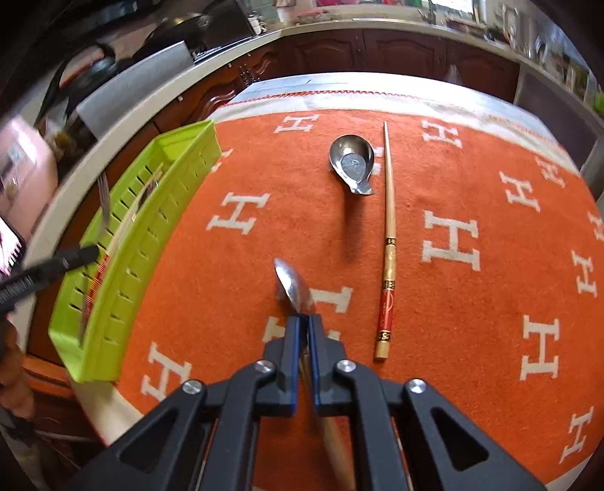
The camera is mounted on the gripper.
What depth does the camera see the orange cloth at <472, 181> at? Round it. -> about 16 cm
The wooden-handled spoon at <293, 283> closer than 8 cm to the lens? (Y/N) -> N
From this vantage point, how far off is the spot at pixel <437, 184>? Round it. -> about 16 cm
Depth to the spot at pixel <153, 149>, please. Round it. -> about 25 cm
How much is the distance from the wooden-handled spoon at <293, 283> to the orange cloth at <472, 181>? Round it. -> about 18 cm
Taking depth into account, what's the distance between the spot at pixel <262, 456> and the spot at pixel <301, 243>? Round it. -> about 15 cm
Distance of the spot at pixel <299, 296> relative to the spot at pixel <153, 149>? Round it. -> about 30 cm
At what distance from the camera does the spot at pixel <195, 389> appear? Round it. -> about 6 cm
